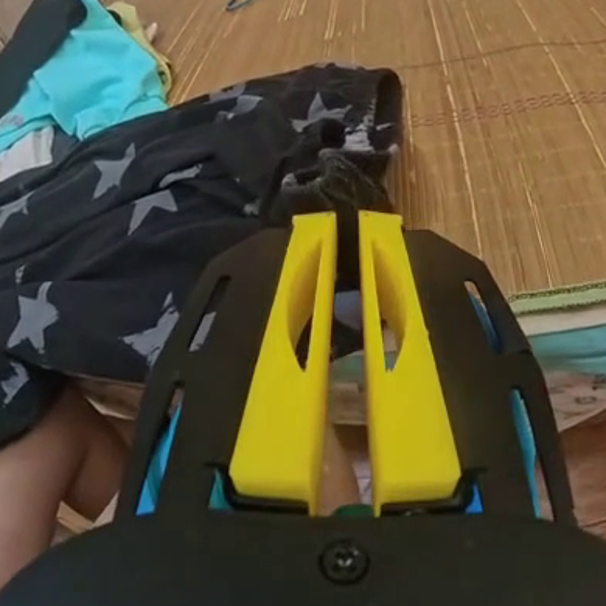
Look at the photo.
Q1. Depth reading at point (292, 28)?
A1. 49.9cm, roughly.

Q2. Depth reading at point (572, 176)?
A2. 25.7cm, roughly.

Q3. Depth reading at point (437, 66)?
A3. 36.1cm, roughly.

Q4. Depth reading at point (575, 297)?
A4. 22.5cm, roughly.

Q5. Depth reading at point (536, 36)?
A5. 33.3cm, roughly.

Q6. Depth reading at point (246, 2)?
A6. 60.4cm, roughly.

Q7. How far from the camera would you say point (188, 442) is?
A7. About 7.0cm from the camera.

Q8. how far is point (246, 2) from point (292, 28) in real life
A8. That's roughly 18.7cm.

